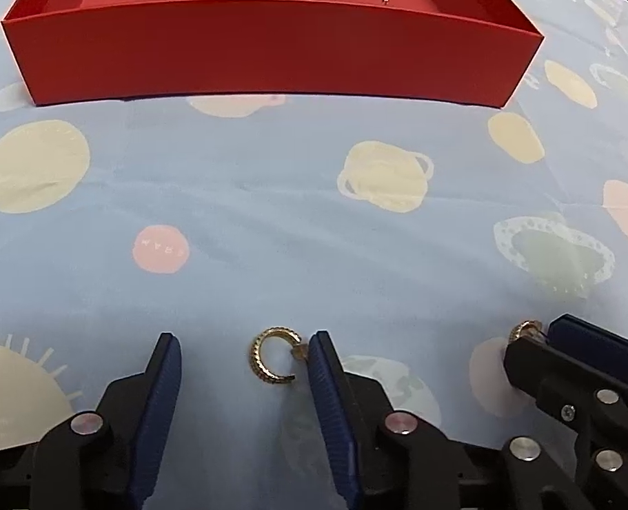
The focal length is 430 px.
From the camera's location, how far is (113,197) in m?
0.142

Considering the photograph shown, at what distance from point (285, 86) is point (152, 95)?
59 millimetres

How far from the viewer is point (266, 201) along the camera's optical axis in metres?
0.153

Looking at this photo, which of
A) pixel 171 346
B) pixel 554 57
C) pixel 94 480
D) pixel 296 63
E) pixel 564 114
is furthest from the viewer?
pixel 554 57

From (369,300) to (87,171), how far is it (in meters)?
0.116

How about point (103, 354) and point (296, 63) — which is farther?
point (296, 63)

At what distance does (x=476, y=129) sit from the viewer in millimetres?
194

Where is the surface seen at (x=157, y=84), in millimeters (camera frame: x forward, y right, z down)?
(161, -65, -73)

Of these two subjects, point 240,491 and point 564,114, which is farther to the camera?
point 564,114

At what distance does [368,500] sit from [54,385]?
0.098m

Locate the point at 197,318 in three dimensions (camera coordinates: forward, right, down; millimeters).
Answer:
(128, -36, 20)

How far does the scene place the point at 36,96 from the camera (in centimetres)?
14.9

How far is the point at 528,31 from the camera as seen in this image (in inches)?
6.73

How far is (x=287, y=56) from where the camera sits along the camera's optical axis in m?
0.161

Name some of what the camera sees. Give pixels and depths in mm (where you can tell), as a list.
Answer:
- ribbed gold hoop earring (274, 356)
- pale blue bed sheet (242, 212): 148 mm
- red tray (269, 61): 161 mm

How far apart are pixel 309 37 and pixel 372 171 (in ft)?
0.195

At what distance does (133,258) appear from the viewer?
133 millimetres

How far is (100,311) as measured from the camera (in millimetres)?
123
